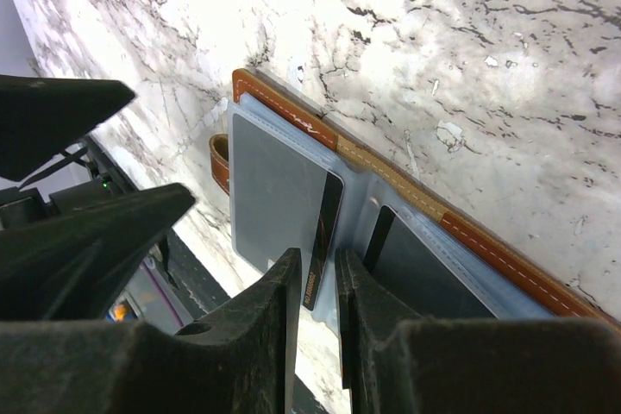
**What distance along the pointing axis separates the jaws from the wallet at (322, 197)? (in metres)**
0.010

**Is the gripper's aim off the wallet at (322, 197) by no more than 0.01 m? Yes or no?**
No.

